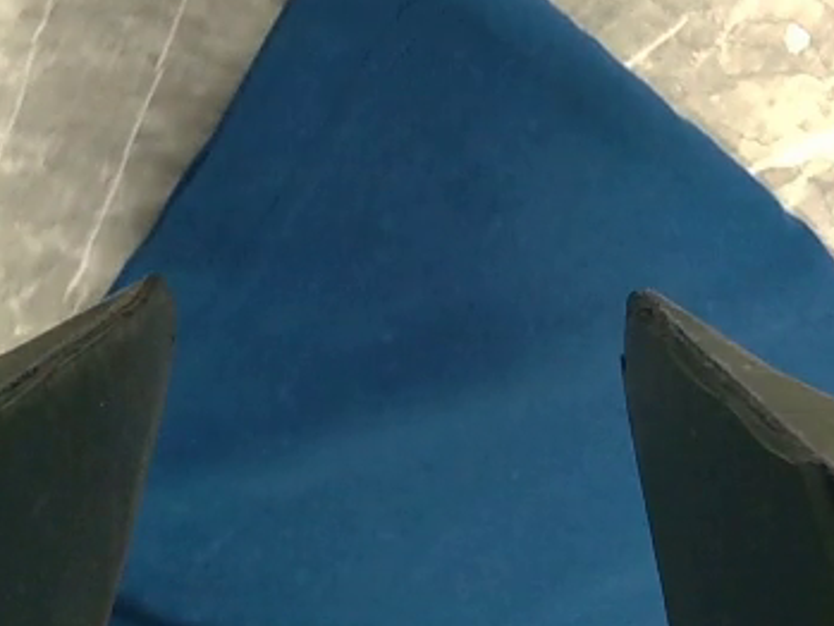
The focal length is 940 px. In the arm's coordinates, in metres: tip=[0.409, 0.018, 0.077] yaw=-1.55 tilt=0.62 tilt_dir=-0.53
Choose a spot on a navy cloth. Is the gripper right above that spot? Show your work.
Navy cloth: pixel (390, 567)
Going straight down, the gripper lands at: (306, 180)
Gap right in the picture ~ 0.021 m
Gap up in the picture ~ -0.117 m
Picture right, in the arm's axes = (cos(yaw), sin(yaw)) = (cos(-1.55), sin(-1.55)) = (0.021, -1.000)
Picture up, in the arm's axes = (-sin(yaw), cos(yaw)) = (1.000, 0.021)
Move = gap right * picture right + gap up * picture up = 0.021 * (0.021, -1.000) + (-0.117) * (1.000, 0.021) = (-0.117, -0.023) m
Target = tip + move = (0.409, 0.018) + (-0.117, -0.023) = (0.292, -0.005) m
Length of the move = sqrt((-0.117)**2 + (-0.023)**2) = 0.119 m
Lined up (within 0.02 m)? 0.119 >= 0.02, so no
